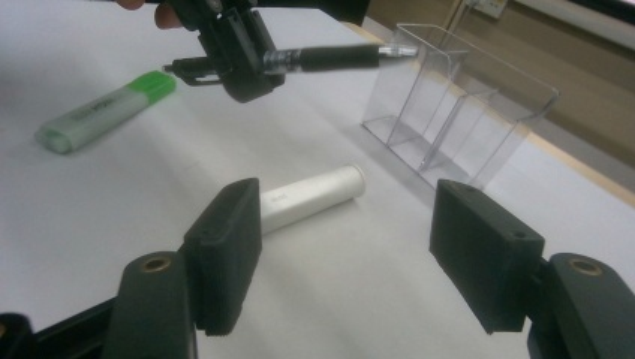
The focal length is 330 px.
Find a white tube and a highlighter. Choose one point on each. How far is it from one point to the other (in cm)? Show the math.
White tube: pixel (298, 199), depth ≈ 20.9 cm
Highlighter: pixel (71, 130), depth ≈ 21.5 cm
Gap in the image plane ≈ 15.9 cm
Depth gap = 21.5 − 20.9 = 0.6 cm
Total distance = √(gap in the image plane² + depth gap²) = √(15.9² + 0.6²) = 15.9 cm
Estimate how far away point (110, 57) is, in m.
0.317
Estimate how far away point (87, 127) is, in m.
0.224
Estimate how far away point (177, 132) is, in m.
0.261
